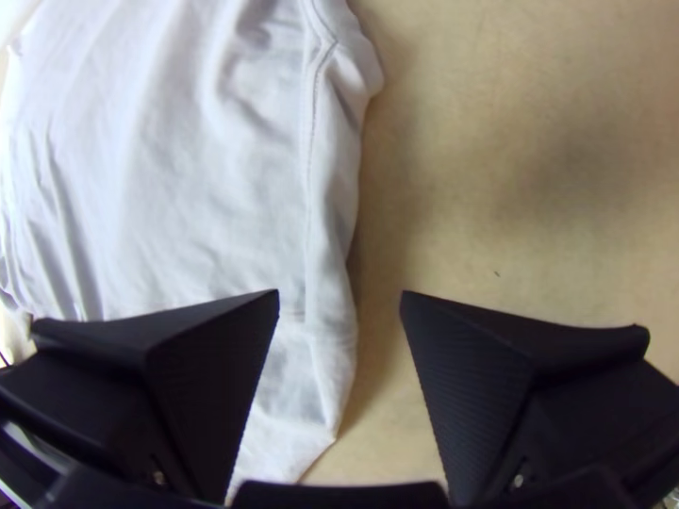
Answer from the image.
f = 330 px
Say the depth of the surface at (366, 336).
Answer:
About 0.162m.
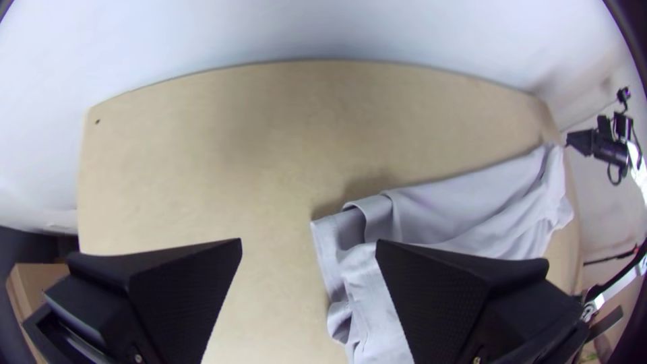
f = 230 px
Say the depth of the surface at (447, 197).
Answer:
About 0.229m.
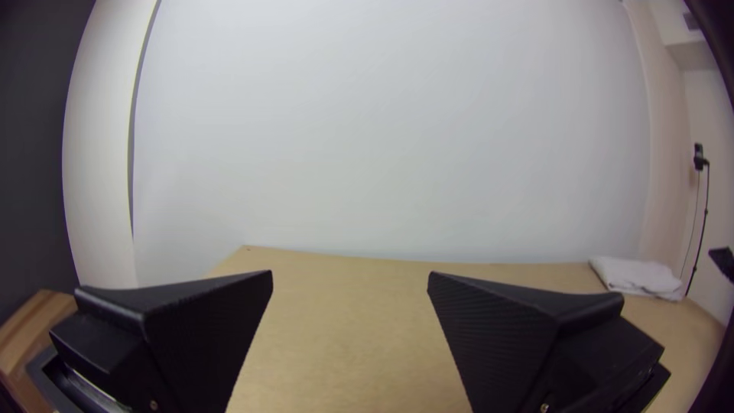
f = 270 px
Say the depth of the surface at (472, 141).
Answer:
About 0.525m.
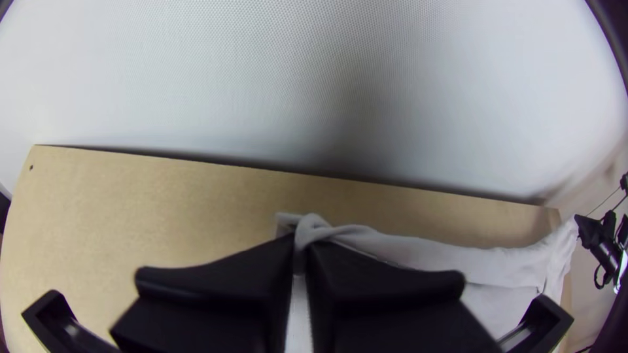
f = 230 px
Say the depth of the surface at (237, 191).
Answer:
About 0.142m.
